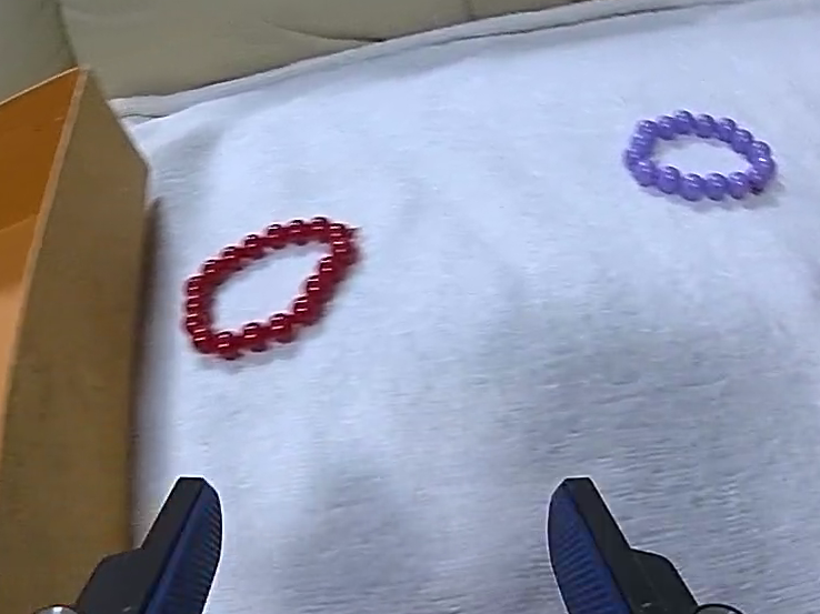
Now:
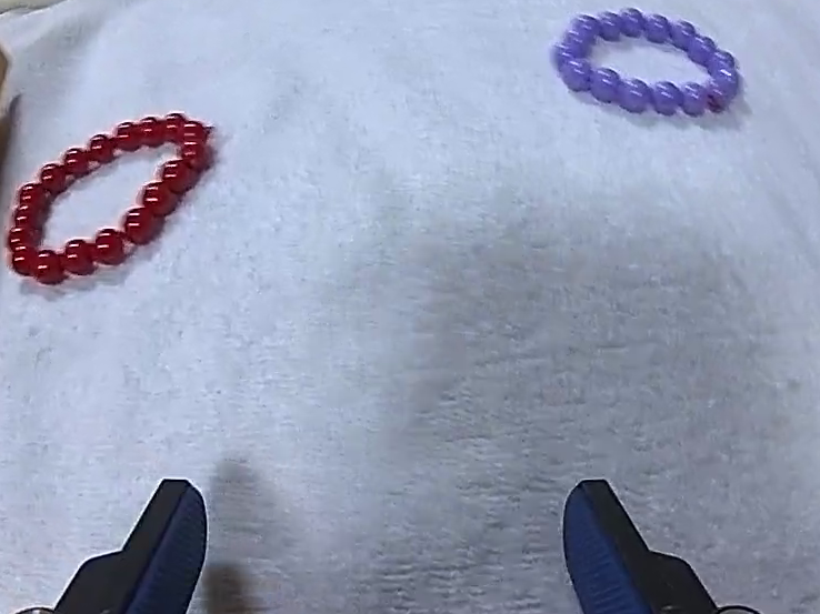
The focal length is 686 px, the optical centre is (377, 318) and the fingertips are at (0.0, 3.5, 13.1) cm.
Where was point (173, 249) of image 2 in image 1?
[338, 328]
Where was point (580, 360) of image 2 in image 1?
[669, 396]
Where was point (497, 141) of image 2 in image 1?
[589, 232]
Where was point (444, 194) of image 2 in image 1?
[554, 277]
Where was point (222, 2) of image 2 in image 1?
[337, 116]
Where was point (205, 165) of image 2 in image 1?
[352, 260]
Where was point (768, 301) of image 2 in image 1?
[807, 342]
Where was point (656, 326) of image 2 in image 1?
[723, 368]
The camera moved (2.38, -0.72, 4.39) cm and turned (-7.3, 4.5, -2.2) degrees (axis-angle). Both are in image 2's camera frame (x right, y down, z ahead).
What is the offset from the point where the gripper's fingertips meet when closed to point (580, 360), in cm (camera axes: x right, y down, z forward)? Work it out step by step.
Same point in image 1: (669, 396)
Lens distortion: too large to triangulate
Depth ≈ 14.1 cm
Right of the camera = (x - centre x) · depth / focal length = (580 - 377) · 14.1 / 686 = 4.2 cm
Down from the camera = (y - centre y) · depth / focal length = (360 - 318) · 14.1 / 686 = 0.9 cm
Offset = (right, down, depth) - fingertips = (4.2, 0.9, 14.1) - (0.0, 3.5, 13.1) = (4.2, -2.6, 1.0) cm
Between the fingers? no
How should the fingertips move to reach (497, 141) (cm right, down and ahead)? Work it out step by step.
Same point in image 1: (589, 232)
Lens distortion: too large to triangulate
Depth ≈ 18.1 cm
Right of the camera ≈ 3.3 cm
Down from the camera ≈ -4.8 cm
Offset = (right, down, depth) - fingertips = (3.3, -4.8, 18.1) - (0.0, 3.5, 13.1) = (3.3, -8.3, 5.0) cm
Between the fingers? no
